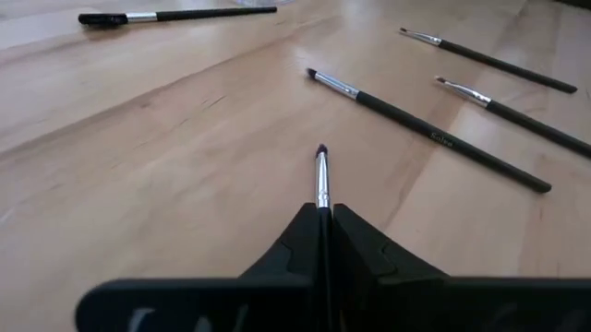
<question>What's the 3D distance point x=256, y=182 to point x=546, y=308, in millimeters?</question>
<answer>Roughly 108 millimeters.</answer>
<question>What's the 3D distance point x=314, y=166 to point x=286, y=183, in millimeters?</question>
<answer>Roughly 18 millimeters.</answer>
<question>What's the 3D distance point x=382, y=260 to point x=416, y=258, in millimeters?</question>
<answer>Roughly 8 millimeters.</answer>
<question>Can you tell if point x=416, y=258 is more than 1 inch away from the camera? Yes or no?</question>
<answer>Yes</answer>
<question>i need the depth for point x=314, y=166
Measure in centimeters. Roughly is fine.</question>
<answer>14 centimeters.</answer>
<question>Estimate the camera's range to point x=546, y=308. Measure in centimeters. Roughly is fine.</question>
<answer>Roughly 3 centimeters from the viewpoint.</answer>
